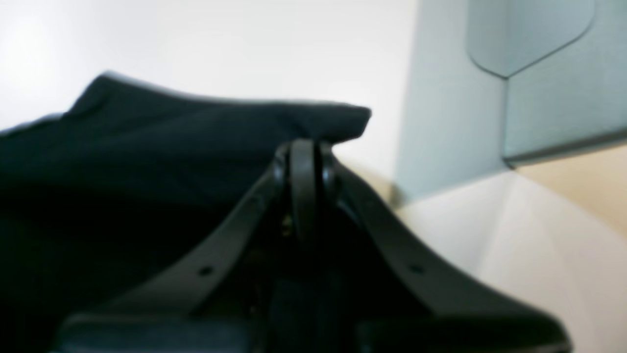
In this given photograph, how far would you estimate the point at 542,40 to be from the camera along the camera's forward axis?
26.9 centimetres

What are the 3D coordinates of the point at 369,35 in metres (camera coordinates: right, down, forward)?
(0.052, -0.134, 0.253)

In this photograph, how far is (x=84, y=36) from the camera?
181 mm

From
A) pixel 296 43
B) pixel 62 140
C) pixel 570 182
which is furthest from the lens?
pixel 570 182

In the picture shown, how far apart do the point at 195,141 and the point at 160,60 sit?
0.232ft

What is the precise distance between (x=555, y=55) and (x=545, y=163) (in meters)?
0.12

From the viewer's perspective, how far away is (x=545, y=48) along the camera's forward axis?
265mm

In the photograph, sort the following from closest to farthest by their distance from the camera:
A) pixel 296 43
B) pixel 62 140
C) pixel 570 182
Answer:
1. pixel 62 140
2. pixel 296 43
3. pixel 570 182

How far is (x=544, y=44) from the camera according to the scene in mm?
266

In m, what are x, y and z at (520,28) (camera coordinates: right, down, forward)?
(0.231, -0.167, 0.298)

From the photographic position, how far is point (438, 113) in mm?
268

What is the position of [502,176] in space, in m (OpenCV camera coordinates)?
(0.202, 0.000, 0.286)

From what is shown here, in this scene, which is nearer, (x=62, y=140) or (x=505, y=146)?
(x=62, y=140)

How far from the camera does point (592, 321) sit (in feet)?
1.01

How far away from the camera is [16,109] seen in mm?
165

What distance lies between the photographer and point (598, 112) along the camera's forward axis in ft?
0.69

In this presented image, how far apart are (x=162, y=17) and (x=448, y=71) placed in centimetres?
26.6

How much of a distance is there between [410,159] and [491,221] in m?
0.11

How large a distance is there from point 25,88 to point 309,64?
195 mm

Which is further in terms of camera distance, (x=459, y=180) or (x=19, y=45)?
(x=459, y=180)

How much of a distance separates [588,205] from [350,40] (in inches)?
13.87

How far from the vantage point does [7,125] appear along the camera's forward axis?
0.16m
